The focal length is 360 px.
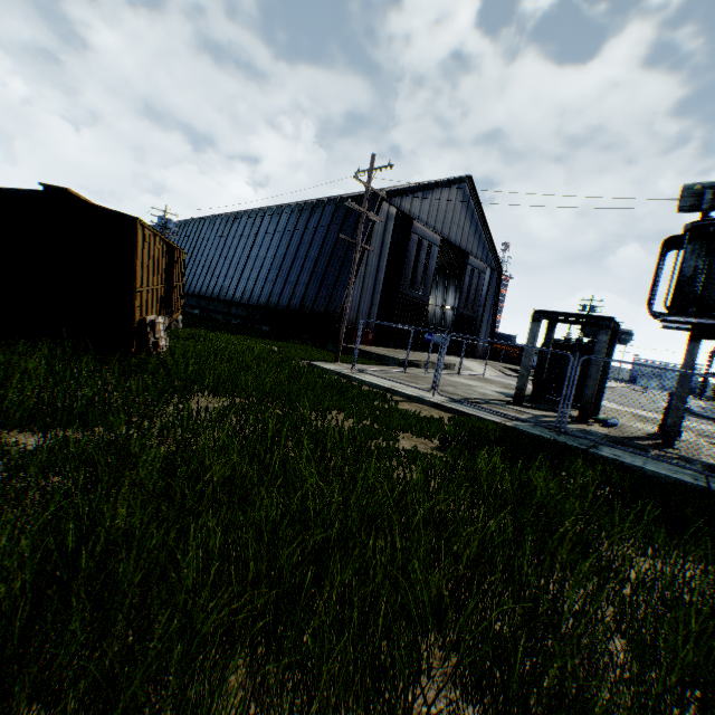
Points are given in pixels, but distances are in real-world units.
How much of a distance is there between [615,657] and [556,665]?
1.11m

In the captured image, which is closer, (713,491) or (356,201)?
(713,491)

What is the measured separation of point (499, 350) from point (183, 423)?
2022 inches

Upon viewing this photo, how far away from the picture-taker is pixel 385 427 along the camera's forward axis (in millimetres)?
7461

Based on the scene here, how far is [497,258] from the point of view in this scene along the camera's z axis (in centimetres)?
4091

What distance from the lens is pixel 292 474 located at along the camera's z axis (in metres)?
3.87

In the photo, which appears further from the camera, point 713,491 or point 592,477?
point 713,491

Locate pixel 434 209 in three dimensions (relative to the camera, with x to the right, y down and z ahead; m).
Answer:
(6.52, -12.61, 30.45)

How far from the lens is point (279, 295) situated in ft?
95.0

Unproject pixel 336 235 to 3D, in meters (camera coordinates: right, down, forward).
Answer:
(-1.55, -9.15, 26.75)

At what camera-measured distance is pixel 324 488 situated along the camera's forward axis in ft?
11.6

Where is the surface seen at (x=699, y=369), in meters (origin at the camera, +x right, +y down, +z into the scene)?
(71.30, 2.44, 74.44)

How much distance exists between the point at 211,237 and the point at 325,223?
19174mm

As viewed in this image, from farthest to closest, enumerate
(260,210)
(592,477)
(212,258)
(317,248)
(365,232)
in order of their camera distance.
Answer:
(212,258), (260,210), (317,248), (365,232), (592,477)

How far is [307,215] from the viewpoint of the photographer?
29891mm

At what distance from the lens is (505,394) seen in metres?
16.2

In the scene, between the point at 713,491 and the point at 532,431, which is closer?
the point at 713,491

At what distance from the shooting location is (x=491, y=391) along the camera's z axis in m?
16.5

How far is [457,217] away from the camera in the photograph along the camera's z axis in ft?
109

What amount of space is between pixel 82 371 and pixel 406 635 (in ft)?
23.4

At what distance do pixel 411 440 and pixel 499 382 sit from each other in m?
16.9

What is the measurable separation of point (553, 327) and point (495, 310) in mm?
30391

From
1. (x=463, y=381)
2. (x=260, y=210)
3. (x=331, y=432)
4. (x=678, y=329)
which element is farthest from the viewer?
(x=260, y=210)
